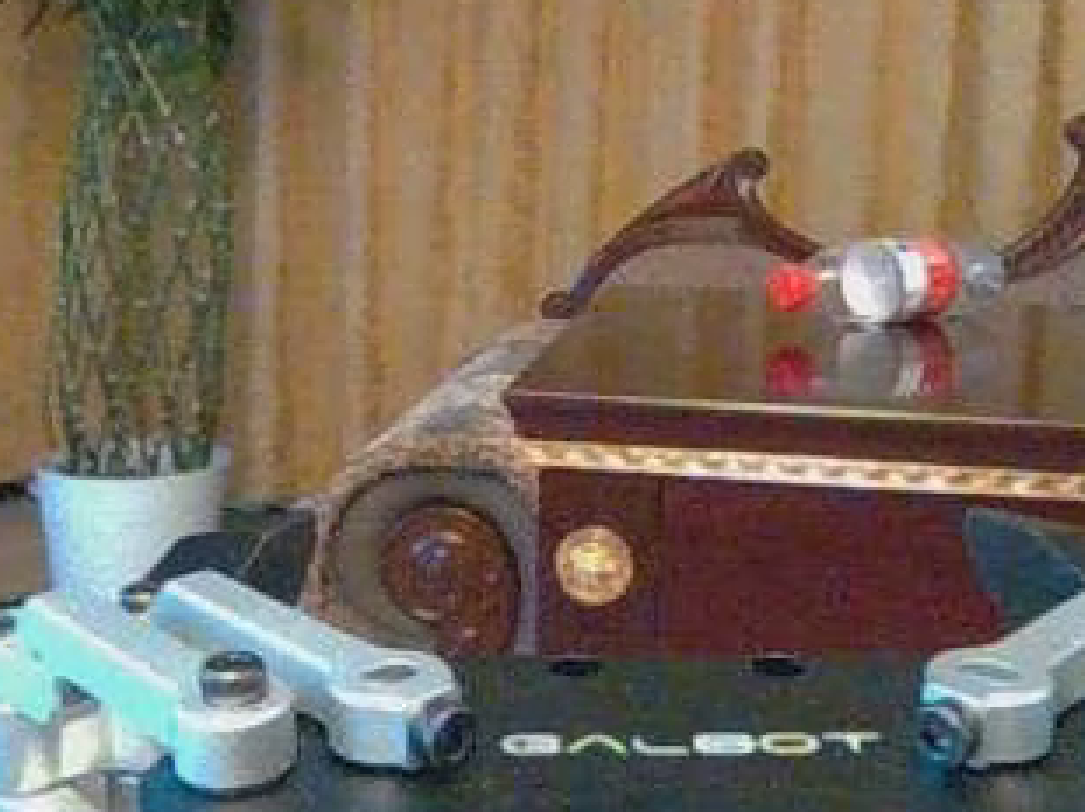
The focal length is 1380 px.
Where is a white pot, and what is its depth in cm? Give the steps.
Position in the image: (106, 523)
Endpoints: (46, 536), (219, 512)
Size in pixels = sqrt((219 - 46)**2 + (536 - 512)**2) = 175 px
Real size ~ 28.2 cm
Distance from the camera = focal length * real size / size in pixels = 1380 * 28.2 / 175 = 222.4 cm
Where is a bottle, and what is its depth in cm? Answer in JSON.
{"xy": [869, 285], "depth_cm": 101.9}
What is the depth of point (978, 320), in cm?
103.0
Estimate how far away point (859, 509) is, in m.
0.75
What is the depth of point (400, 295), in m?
3.00
